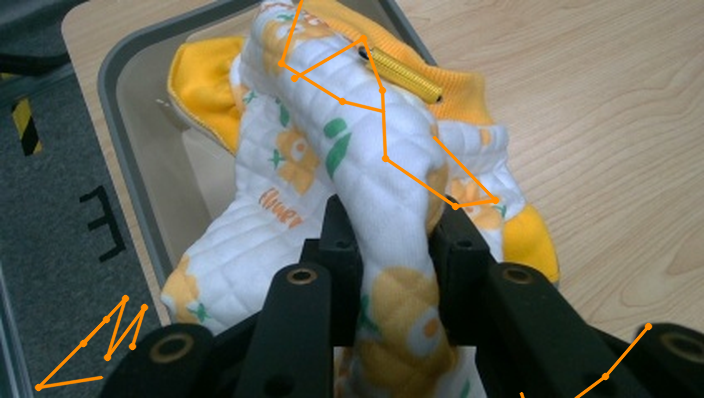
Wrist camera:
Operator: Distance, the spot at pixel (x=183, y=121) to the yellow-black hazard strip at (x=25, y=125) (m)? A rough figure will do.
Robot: 1.08 m
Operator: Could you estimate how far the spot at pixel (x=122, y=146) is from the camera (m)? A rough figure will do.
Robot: 0.21 m
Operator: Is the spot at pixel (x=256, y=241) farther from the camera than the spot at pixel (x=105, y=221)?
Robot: no
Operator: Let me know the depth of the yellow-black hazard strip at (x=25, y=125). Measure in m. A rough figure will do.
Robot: 1.02 m
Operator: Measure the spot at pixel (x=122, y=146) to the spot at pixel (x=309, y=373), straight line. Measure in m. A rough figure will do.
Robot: 0.22 m
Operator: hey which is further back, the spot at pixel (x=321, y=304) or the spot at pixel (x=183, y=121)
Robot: the spot at pixel (x=183, y=121)
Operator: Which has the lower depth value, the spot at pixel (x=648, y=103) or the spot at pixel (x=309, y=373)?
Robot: the spot at pixel (x=309, y=373)
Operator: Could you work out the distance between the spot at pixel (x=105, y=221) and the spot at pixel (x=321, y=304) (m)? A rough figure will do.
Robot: 1.08 m
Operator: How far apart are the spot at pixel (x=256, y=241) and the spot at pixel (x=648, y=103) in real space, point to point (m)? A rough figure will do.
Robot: 0.35 m
